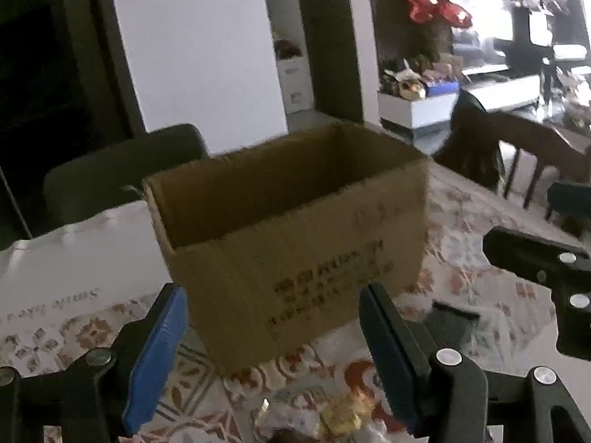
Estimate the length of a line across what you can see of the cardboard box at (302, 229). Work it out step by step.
Actual size ≈ 20.2 cm
Edges: (273, 140), (335, 327)
Apparent size = √((335 − 273)² + (327 − 140)²) = 197 px
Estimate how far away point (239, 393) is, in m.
0.273
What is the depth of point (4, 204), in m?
1.271
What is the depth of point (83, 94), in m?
1.324
